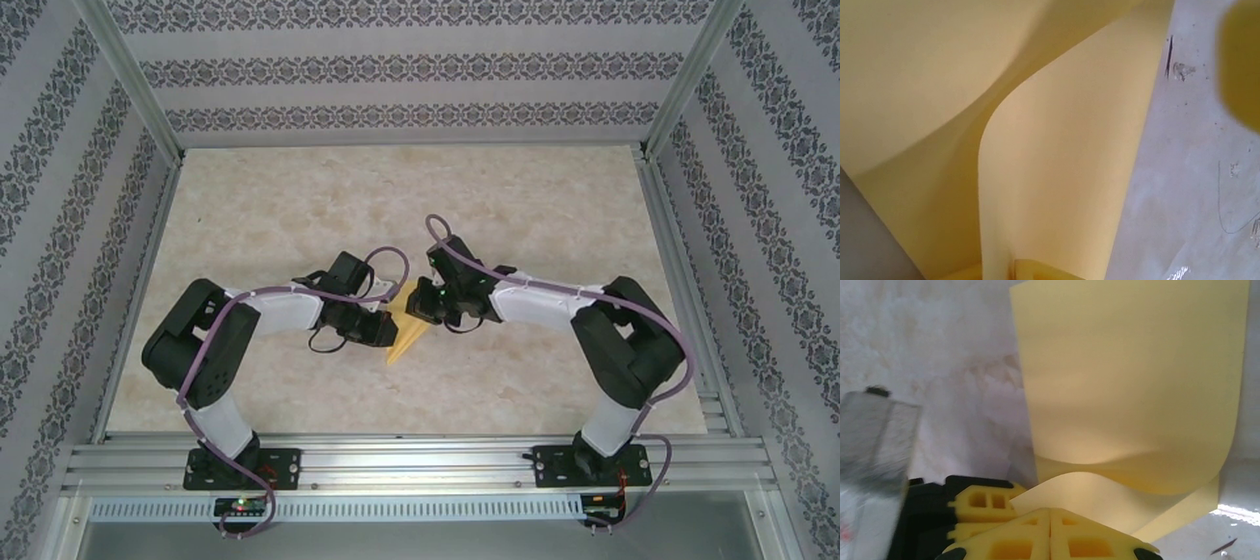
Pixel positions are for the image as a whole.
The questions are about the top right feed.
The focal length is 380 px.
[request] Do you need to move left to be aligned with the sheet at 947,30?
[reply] Yes.
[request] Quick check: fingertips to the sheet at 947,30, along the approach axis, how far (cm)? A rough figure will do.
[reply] 1 centimeter.
